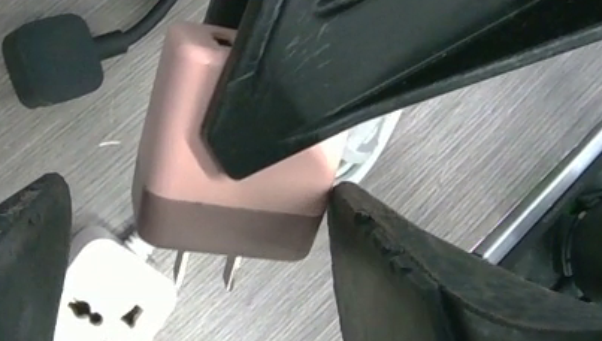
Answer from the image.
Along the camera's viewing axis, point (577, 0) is 5 inches out.
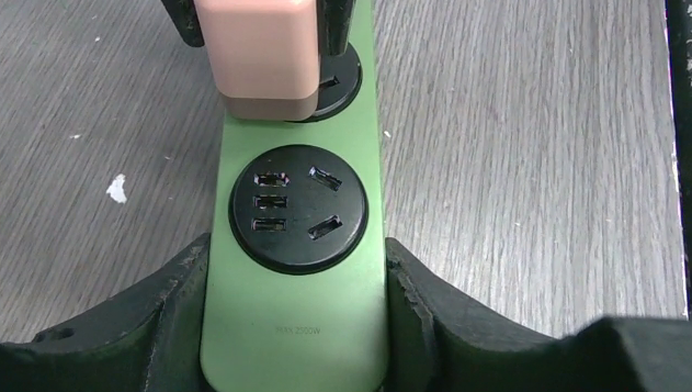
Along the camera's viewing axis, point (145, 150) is 6 inches out.
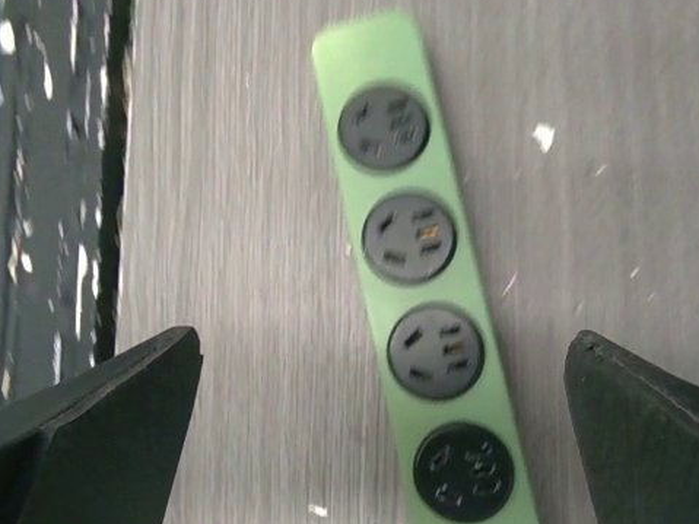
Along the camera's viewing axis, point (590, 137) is 10 inches out.
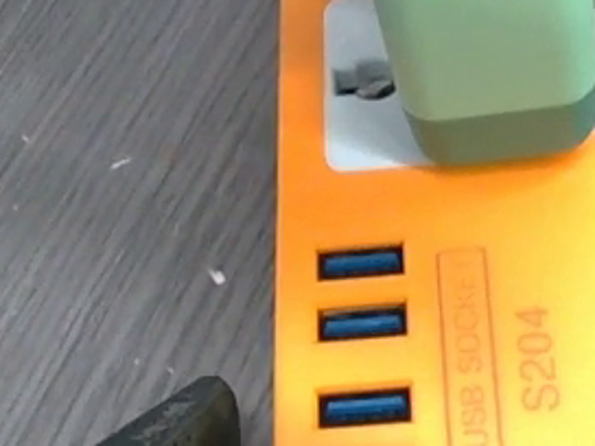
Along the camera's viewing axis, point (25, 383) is 7 inches out.
